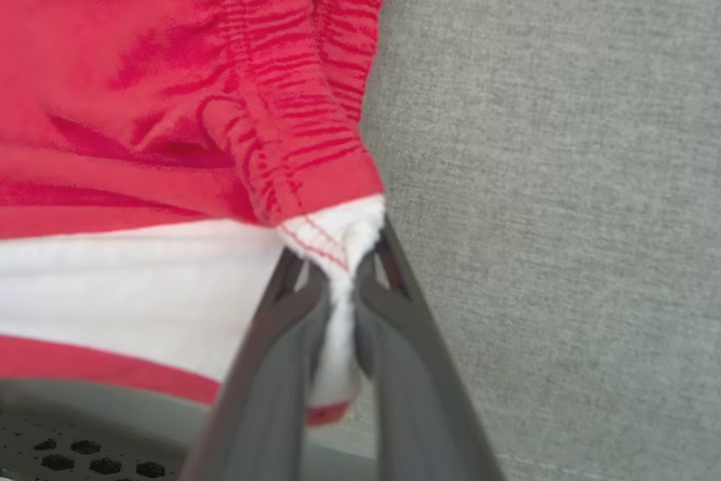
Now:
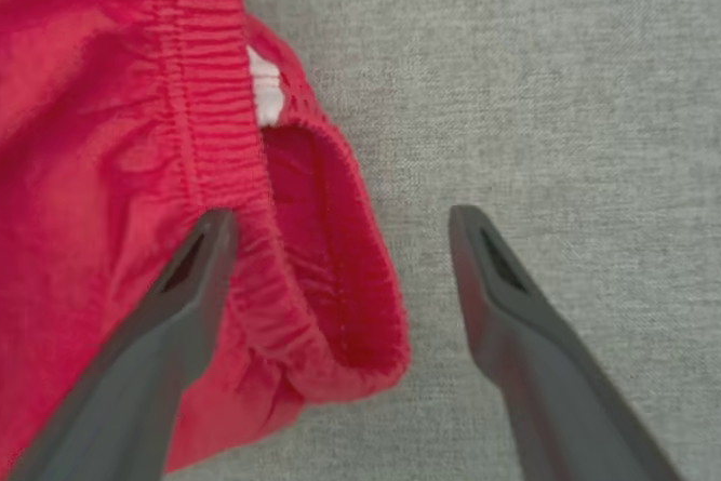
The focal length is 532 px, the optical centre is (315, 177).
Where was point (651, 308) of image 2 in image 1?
out of view
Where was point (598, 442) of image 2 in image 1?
on the gripper
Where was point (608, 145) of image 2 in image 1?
out of view
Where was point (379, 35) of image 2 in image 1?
out of view
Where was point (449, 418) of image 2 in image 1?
out of view
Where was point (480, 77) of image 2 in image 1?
out of view
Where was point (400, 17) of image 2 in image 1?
out of view
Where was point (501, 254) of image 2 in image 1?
on the gripper
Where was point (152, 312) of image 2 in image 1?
on the gripper
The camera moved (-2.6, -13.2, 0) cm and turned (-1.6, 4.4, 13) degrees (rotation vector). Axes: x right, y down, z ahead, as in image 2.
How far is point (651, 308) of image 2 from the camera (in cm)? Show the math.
Match in image 1: out of view, so can't triangulate
Depth ~ 13.3 cm
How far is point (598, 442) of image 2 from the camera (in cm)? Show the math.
Match in image 1: it moves with the camera, so can't triangulate
Depth ~ 6.1 cm
